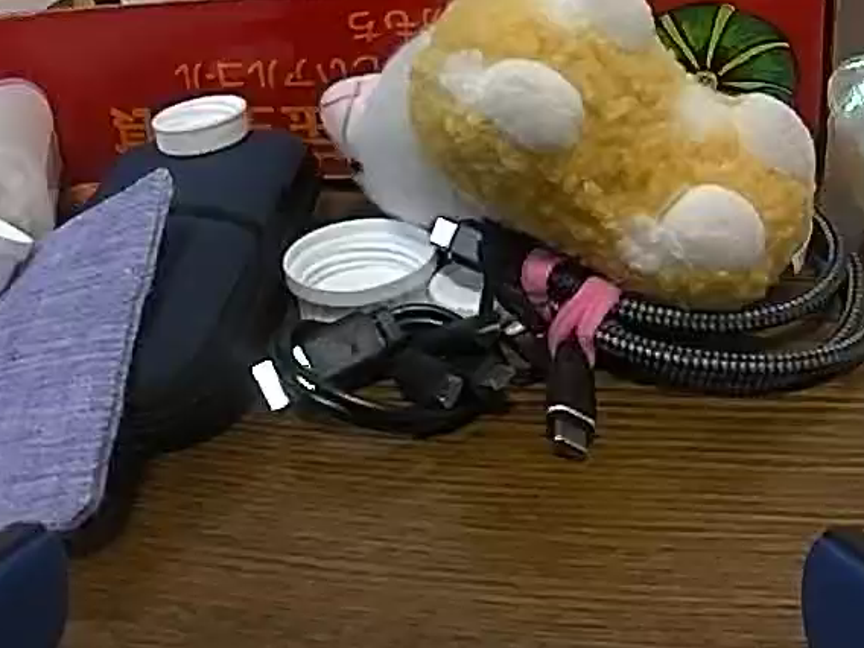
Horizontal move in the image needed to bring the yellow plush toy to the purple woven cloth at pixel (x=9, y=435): left.
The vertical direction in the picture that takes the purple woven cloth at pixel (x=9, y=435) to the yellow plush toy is up.
